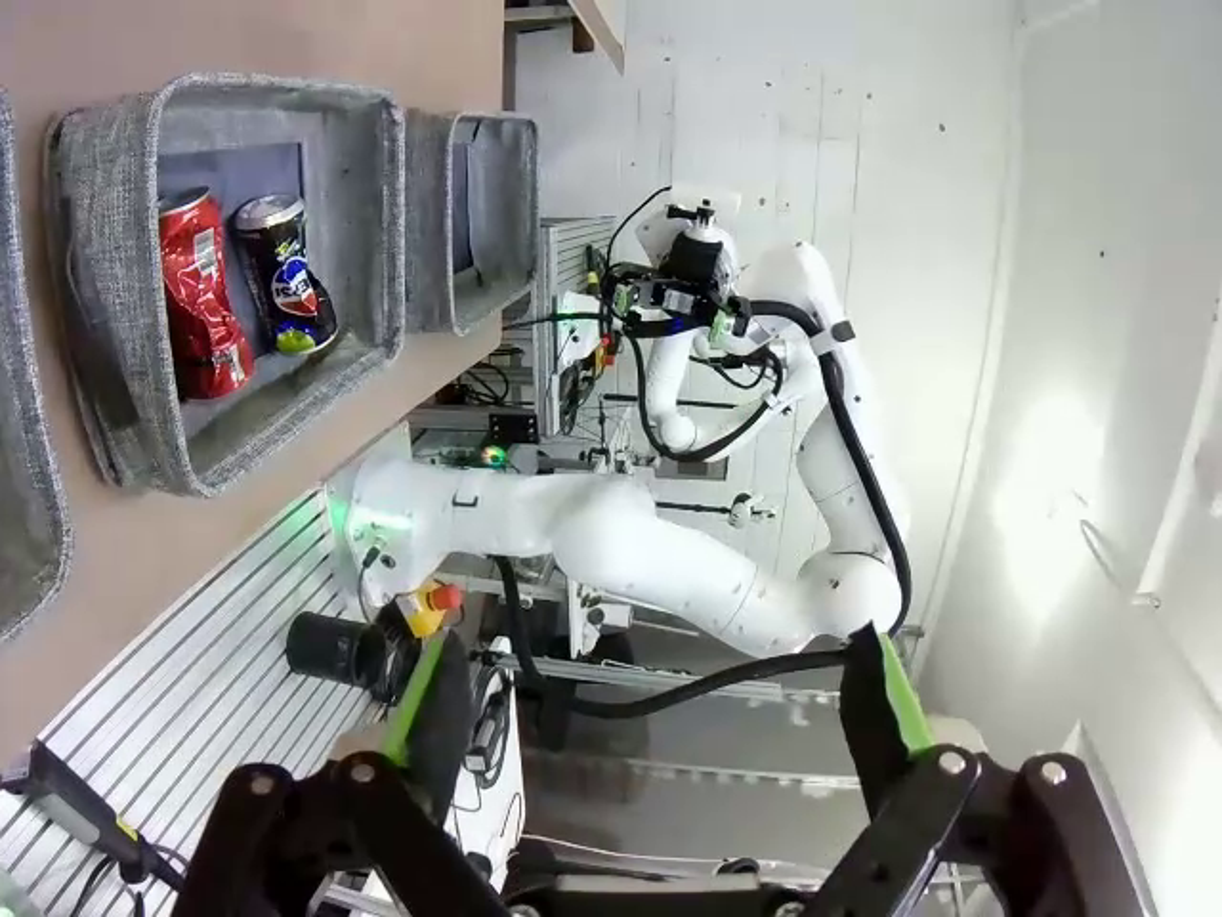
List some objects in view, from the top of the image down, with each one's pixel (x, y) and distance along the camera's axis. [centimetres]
1. gray fabric bin: [102, 169], 23.6 cm
2. gray fabric bin: [472, 193], 81.6 cm
3. crushed black pepsi can: [298, 316], 45.1 cm
4. crushed red soda can: [212, 356], 35.7 cm
5. black cylindrical object: [317, 644], 76.4 cm

